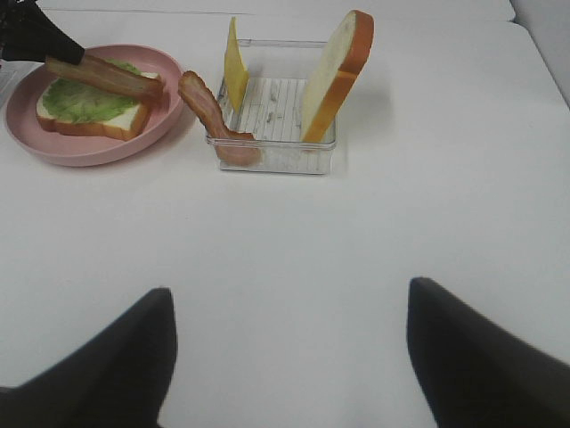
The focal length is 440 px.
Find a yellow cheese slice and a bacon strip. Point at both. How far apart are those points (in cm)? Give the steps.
Yellow cheese slice: pixel (236, 75), depth ≈ 54.0 cm
Bacon strip: pixel (93, 71), depth ≈ 49.8 cm
Offset across the image ≈ 15.3 cm
Depth offset = 54.0 − 49.8 = 4.2 cm
Total distance = √(offset across the image² + depth offset²) = √(15.3² + 4.2²) = 15.9 cm
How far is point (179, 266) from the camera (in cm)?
41.1
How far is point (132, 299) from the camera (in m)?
0.390
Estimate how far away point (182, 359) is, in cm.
35.6
